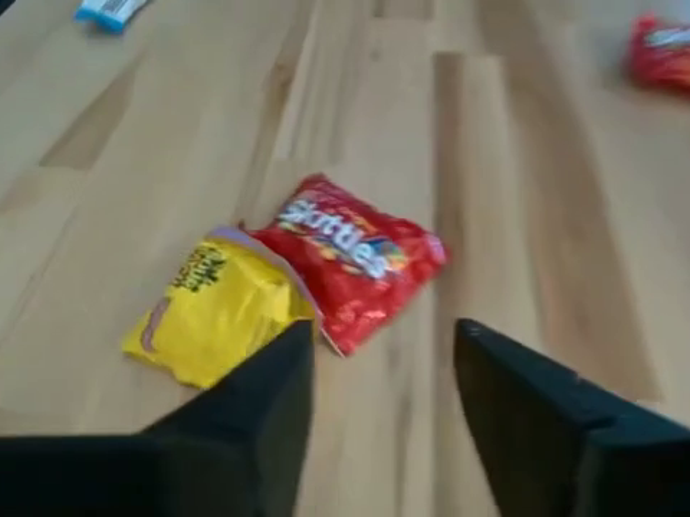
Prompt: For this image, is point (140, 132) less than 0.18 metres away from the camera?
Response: No

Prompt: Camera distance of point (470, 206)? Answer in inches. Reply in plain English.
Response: Seen from the camera, point (470, 206) lies at a depth of 9.2 inches.

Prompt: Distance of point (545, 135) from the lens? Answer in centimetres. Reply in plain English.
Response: The range from the camera to point (545, 135) is 26.3 centimetres.

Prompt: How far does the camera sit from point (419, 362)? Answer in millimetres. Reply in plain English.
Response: From the lens, point (419, 362) is about 186 millimetres away.

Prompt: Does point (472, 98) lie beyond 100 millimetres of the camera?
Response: Yes

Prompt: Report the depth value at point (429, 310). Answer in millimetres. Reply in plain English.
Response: Measured from the camera, point (429, 310) is 199 millimetres away.

